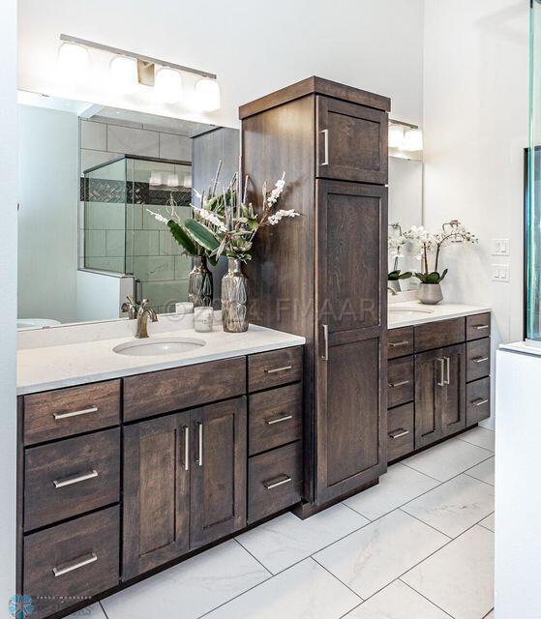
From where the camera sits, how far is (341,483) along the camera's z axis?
222 cm

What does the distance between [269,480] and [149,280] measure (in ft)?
3.57

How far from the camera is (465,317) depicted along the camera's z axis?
3.03 metres

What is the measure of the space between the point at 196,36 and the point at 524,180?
221 cm

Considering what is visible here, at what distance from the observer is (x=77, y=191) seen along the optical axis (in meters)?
2.08

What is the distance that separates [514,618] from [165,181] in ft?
7.12

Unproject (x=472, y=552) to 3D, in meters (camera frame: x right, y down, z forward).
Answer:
(0.84, 1.01, 1.93)

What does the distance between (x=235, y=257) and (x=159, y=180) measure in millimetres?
541

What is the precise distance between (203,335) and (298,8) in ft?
6.58

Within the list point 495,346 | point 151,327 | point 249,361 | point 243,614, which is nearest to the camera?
point 243,614

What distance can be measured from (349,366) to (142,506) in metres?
1.08

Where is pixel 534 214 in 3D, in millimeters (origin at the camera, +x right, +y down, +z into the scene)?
(752, -271, 1329)

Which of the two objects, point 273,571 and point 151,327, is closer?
point 273,571

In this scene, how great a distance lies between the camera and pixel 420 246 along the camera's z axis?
3467 millimetres

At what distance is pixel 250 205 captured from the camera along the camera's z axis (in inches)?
89.9

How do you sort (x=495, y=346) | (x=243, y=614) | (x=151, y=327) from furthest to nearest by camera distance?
1. (x=495, y=346)
2. (x=151, y=327)
3. (x=243, y=614)

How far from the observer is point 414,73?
3.50m

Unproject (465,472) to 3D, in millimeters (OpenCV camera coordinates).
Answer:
(1102, 924, 2646)

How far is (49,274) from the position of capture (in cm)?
201

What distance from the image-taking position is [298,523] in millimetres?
2125

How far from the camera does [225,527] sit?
189 cm

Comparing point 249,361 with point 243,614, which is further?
point 249,361

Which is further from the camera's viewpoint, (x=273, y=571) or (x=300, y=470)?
(x=300, y=470)
